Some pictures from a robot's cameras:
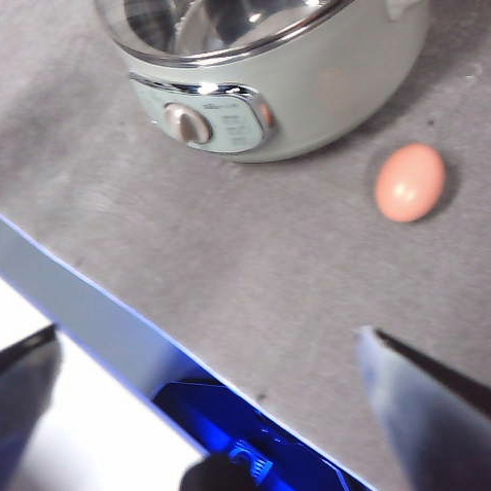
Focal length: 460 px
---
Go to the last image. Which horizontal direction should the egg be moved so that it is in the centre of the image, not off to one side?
Left
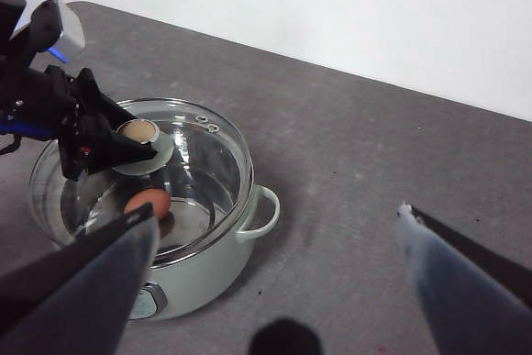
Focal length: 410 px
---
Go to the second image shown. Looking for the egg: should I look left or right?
Left
